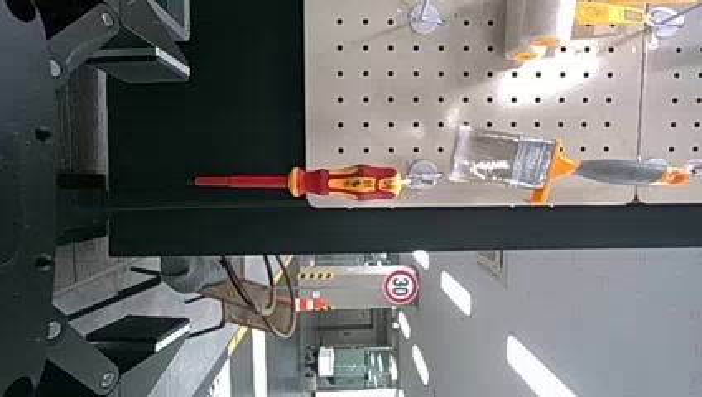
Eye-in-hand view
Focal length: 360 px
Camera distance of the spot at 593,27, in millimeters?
417
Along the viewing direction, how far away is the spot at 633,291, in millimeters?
1151
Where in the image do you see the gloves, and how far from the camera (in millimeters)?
not found
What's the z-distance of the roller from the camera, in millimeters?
325
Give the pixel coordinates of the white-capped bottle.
not found
